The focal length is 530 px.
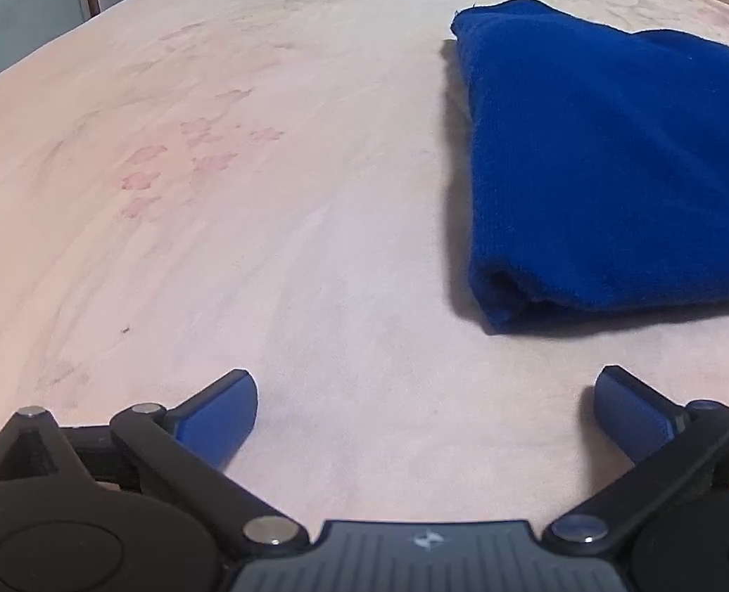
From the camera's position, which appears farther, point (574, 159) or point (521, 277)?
point (574, 159)

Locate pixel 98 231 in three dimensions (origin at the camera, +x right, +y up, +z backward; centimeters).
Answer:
(-12.3, 2.7, -21.9)

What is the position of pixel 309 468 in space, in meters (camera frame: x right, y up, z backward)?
(-0.015, -0.046, -0.136)

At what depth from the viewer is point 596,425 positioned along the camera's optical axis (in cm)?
13.6

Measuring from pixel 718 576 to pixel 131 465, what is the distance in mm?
94

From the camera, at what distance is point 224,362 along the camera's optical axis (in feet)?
0.54

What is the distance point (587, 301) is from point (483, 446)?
53mm

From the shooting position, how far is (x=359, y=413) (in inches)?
5.81

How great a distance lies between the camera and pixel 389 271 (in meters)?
0.19

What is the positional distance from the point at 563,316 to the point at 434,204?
76 millimetres

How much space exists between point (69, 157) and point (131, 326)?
0.16 meters

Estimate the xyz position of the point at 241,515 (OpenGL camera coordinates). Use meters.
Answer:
(-0.018, -0.031, -0.068)

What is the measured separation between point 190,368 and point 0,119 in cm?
33.8

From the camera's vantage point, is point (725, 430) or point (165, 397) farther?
point (165, 397)

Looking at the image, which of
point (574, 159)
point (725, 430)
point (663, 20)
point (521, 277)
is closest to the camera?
point (725, 430)

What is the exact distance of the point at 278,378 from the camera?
0.16m

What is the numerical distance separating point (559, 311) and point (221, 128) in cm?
21.0

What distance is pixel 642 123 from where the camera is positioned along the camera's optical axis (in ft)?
0.61

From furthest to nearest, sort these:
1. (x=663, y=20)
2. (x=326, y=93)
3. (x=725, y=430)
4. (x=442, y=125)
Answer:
(x=663, y=20) > (x=326, y=93) > (x=442, y=125) > (x=725, y=430)

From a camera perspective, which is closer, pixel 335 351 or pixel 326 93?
pixel 335 351

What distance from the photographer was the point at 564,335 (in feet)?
0.53

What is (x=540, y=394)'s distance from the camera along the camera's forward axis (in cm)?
14.6

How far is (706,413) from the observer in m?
0.08
